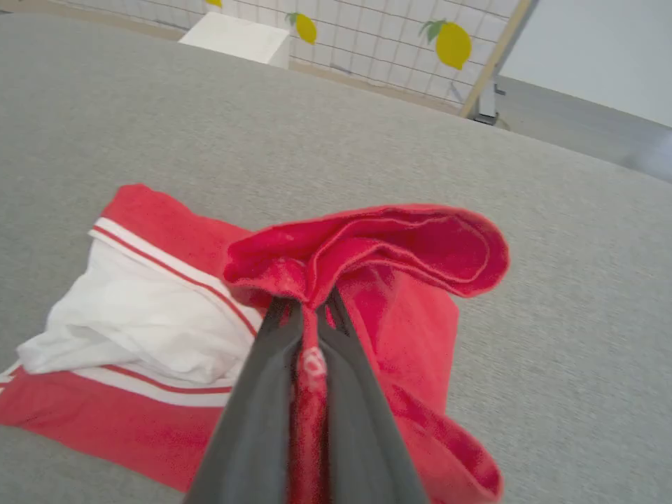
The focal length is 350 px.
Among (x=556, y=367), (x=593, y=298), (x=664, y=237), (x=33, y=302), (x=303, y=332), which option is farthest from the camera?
(x=664, y=237)

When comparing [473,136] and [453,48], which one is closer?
[473,136]

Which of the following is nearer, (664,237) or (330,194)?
(330,194)

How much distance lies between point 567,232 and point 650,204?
5.02 inches

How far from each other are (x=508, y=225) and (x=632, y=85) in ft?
3.014

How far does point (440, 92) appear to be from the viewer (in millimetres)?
867

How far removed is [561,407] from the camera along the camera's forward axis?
24.3 centimetres

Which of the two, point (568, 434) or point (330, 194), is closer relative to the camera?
point (568, 434)

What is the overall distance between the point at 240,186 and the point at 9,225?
0.185m

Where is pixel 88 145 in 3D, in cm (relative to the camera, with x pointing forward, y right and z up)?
(28.6, -22.3, 9.7)

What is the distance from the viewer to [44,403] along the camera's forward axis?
0.616 feet

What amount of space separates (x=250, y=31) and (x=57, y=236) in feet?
2.537

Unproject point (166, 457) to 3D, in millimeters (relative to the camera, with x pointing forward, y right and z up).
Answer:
(194, -100, -123)

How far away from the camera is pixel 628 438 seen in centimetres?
24.1

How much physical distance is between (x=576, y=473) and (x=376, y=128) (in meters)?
0.314

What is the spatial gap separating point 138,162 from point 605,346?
1.300 ft

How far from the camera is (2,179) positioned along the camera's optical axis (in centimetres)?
25.7

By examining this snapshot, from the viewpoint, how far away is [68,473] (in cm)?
18.4

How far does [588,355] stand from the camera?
0.869ft

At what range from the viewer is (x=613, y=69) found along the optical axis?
35.16 inches

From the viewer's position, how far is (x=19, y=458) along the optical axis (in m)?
0.182

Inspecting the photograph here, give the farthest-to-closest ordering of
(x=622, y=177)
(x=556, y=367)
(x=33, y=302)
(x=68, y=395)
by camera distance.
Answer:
(x=622, y=177) > (x=556, y=367) > (x=33, y=302) > (x=68, y=395)

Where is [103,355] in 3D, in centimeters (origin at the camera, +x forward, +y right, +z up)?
(19.5, -14.1, -6.4)
